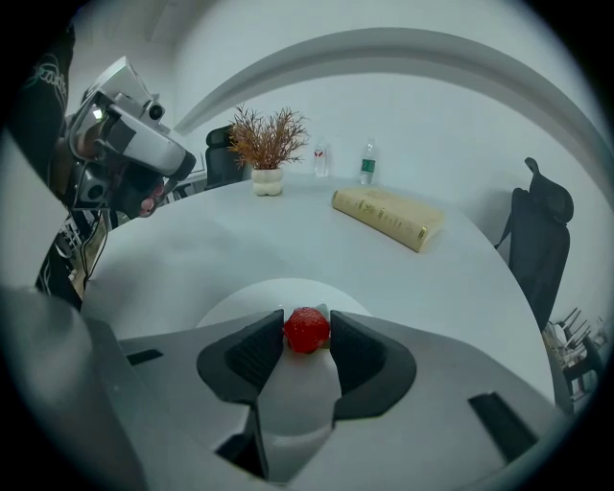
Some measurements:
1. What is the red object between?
The two black gripper fingers
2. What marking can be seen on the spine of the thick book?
The spine has a line of small printed lettering on it.
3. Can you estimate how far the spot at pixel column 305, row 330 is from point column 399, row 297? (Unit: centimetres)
10.7 cm.
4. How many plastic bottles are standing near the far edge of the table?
There are two bottles near the far edge of the table.
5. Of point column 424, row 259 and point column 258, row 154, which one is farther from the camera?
Point column 258, row 154.
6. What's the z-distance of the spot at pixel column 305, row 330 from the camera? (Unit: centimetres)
9.9 cm.
